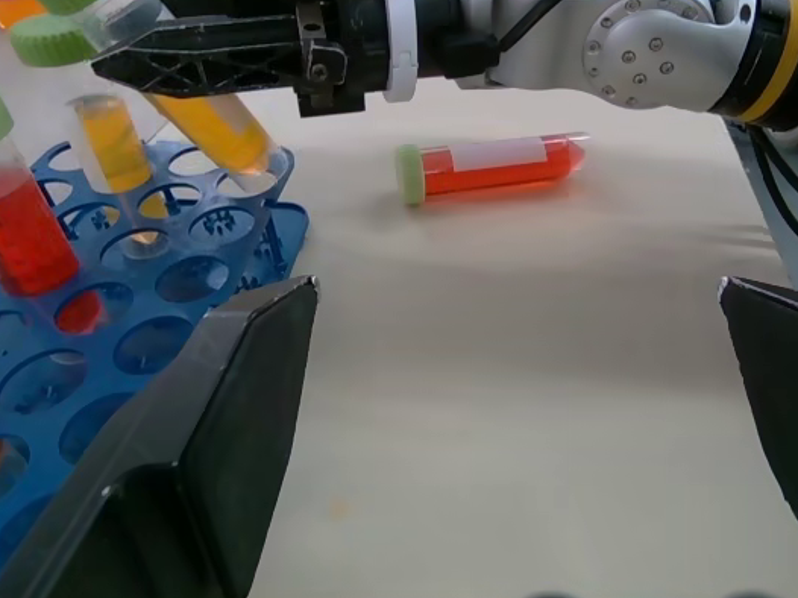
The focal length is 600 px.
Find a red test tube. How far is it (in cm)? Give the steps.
Location: (527, 160)
Endpoints: (398, 176), (581, 161)
Apparent size = sqrt((581 - 398)^2 + (176 - 161)^2) = 184 px
True size ≈ 11.2 cm
Distance = focal length * true size / apparent size = 600 * 11.2 / 184 = 36.5 cm
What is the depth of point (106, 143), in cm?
27.4
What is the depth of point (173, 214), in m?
0.292
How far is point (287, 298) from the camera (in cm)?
8.7
